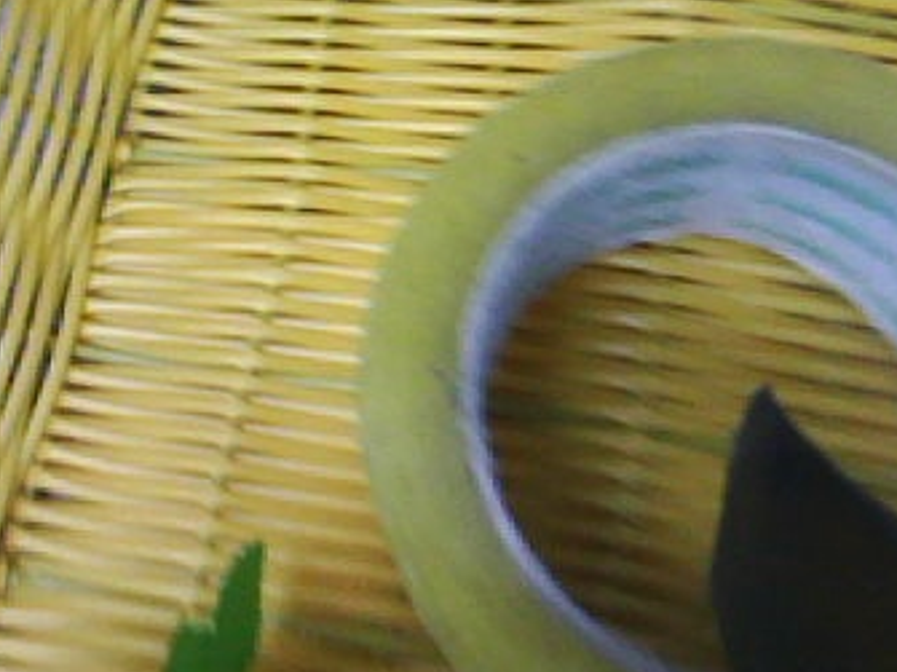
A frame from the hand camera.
- Which vertical edge of the picture, right or left, is nearest to the tape?
A: left
B: right
- B
- Scanning the image right to left, which of the tape or the green leaf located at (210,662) would the arm reach last?
A: the tape
B: the green leaf
- B
- A puck slides from the green leaf horizontally toward the right border of the image. Will it go over the image's central vertical line?
A: yes
B: no
- A
- If the picture were mirrored top-to-bottom, would the tape then sit nearer the bottom edge than the green leaf?
A: yes
B: no
- A
